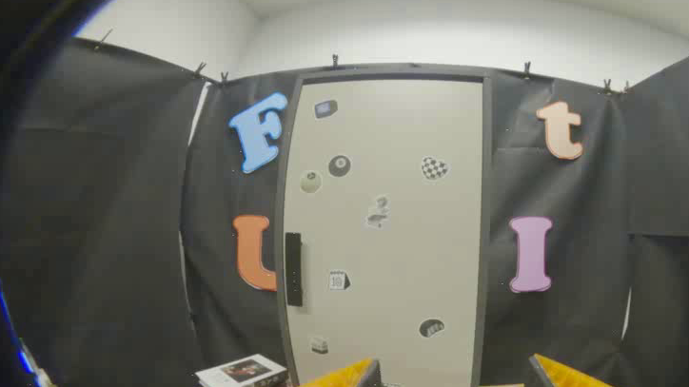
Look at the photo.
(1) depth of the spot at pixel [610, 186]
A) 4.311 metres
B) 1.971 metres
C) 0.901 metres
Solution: C)
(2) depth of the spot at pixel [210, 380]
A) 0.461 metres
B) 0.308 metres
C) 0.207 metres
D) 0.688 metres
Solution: D)
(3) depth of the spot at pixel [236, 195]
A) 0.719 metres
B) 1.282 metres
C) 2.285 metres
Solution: B)
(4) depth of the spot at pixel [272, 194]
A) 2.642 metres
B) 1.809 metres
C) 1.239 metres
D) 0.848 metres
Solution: C)
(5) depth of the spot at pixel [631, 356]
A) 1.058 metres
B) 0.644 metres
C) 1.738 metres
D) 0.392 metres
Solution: B)
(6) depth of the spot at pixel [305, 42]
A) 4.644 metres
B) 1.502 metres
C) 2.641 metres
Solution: B)
